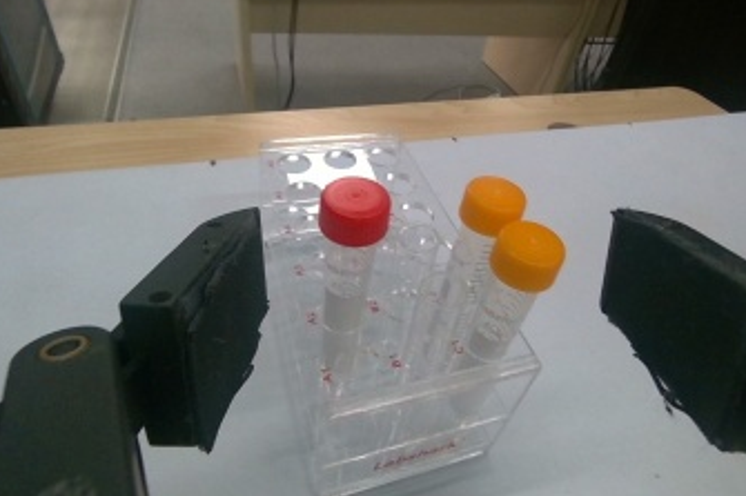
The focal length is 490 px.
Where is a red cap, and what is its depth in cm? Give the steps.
Position in the image: (355, 199)
Opposite edges: (319, 212), (388, 212)
Apparent span = 388 - 319 = 69 px
Real span ≈ 2.0 cm
Depth = focal length * real span / apparent span = 490 * 2.0 / 69 = 14.2 cm
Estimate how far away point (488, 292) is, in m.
0.154
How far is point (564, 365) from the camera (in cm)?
25.9
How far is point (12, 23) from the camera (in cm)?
129.5
